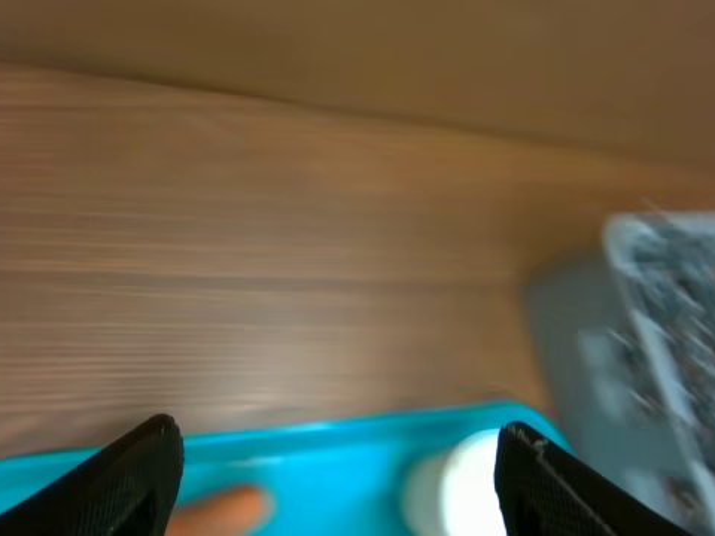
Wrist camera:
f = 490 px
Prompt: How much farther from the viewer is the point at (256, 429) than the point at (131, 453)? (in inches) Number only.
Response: 9

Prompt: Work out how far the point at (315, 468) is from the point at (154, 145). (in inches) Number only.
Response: 10

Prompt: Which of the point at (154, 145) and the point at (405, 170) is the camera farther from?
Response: point at (405, 170)

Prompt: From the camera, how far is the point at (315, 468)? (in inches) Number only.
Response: 12

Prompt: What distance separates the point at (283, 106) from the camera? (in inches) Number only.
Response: 16

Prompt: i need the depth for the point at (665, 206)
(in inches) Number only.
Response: 21

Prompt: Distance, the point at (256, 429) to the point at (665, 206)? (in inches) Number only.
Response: 20

